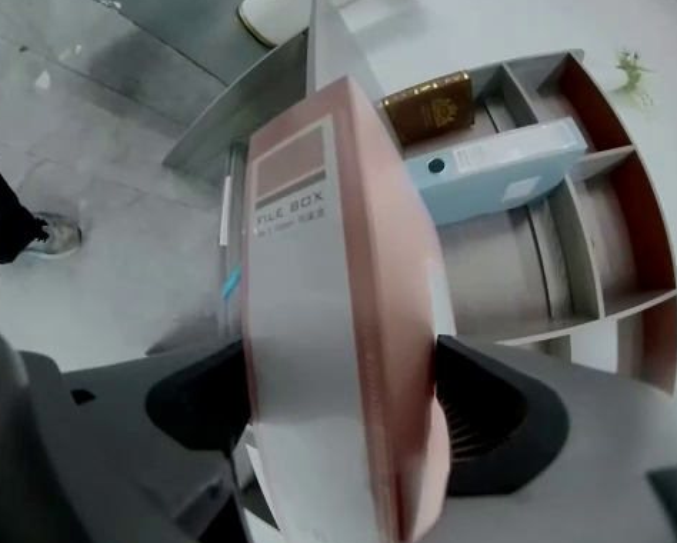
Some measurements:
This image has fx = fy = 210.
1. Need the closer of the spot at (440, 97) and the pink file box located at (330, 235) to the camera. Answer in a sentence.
Weighing the spot at (440, 97) against the pink file box located at (330, 235) for camera distance, the nearer is the pink file box located at (330, 235).
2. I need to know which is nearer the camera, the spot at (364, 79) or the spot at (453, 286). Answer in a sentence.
Of the two, the spot at (364, 79) and the spot at (453, 286), the one nearest the camera is the spot at (364, 79).
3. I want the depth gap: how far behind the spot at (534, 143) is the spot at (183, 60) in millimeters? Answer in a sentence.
The difference in camera distance, the spot at (183, 60) minus the spot at (534, 143), is 170 mm.
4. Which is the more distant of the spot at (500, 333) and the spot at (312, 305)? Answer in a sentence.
Of the spot at (500, 333) and the spot at (312, 305), the one farther from the camera is the spot at (500, 333).
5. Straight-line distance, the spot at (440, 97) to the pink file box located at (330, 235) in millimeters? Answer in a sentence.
The vector from the spot at (440, 97) to the pink file box located at (330, 235) has a length of 581 mm.
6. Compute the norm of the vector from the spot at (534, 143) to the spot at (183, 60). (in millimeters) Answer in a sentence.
The distance of the spot at (534, 143) from the spot at (183, 60) is about 894 mm.
